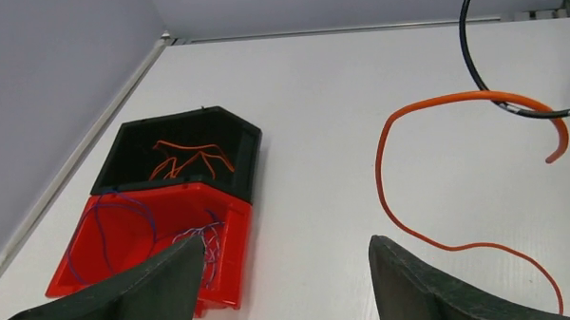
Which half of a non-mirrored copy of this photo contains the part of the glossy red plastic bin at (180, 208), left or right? Left
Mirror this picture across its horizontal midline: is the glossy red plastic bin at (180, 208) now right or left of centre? Left
